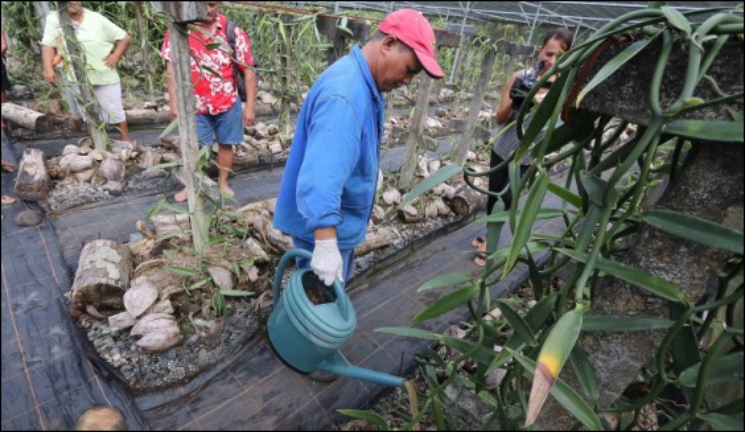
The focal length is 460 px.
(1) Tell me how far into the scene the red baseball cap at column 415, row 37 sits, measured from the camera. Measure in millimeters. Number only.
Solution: 1430
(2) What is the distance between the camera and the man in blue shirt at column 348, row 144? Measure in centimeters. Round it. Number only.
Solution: 137
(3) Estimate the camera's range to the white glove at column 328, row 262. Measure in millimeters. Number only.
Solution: 1418
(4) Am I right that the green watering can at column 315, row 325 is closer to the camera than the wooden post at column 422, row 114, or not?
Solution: yes
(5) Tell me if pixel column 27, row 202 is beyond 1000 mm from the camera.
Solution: yes
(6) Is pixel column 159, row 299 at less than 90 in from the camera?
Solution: yes
